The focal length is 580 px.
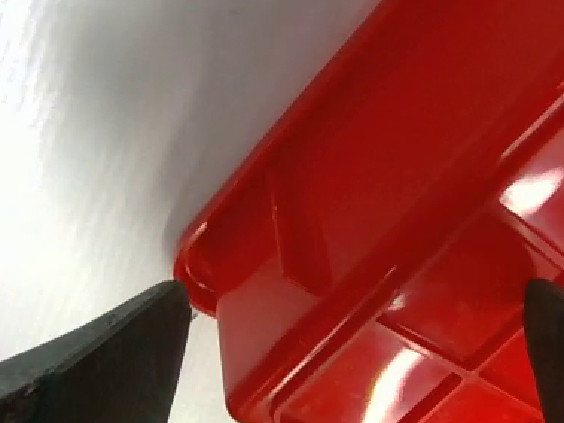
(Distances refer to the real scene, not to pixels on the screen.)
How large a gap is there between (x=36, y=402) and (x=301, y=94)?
0.460 ft

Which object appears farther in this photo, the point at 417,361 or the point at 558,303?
the point at 417,361

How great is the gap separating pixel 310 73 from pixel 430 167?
0.08 metres

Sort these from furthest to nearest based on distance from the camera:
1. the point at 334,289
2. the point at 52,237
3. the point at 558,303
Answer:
the point at 52,237, the point at 334,289, the point at 558,303

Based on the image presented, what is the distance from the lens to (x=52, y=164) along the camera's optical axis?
19.4 centimetres

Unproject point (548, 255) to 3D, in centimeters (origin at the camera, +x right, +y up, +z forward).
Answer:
(6.4, -1.1, 13.3)

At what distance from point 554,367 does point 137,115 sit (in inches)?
5.63

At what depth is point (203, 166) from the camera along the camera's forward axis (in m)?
0.20

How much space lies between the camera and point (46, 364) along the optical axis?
0.315 feet

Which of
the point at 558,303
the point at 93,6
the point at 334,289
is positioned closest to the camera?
the point at 558,303

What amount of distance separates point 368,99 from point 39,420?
5.05 inches

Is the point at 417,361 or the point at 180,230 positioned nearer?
the point at 417,361

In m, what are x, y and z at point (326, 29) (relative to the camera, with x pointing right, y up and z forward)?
(0.015, 0.061, 0.193)

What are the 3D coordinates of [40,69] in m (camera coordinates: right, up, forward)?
(-0.070, 0.042, 0.182)

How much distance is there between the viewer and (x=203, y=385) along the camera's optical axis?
0.24 metres

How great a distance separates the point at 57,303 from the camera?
21.4 centimetres

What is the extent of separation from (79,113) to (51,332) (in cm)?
8.1

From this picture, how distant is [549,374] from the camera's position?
120 millimetres

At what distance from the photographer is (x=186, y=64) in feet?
0.62

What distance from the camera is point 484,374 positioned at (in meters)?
0.15

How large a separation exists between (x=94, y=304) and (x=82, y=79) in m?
0.08

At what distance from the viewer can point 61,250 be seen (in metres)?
0.21

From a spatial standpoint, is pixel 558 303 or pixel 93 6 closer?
pixel 558 303
